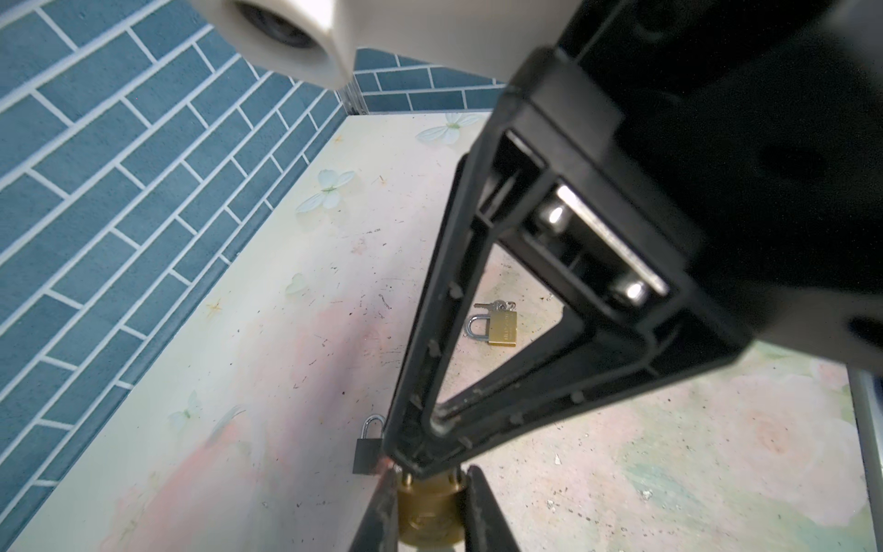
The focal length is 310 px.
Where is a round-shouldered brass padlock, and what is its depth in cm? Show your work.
Location: (430, 522)
Opposite edges: (398, 509), (458, 507)
Apparent size = sqrt((458 - 398)**2 + (509 - 507)**2) = 60 px
Actual size ~ 1.5 cm
Depth = focal length * actual size / apparent size = 310 * 1.5 / 60 = 7.8 cm
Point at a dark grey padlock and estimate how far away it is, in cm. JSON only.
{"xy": [369, 461], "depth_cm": 28.4}
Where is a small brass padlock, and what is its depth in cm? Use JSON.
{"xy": [504, 319], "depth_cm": 32.4}
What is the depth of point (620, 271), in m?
0.064
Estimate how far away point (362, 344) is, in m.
0.363
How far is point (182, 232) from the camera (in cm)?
46.3
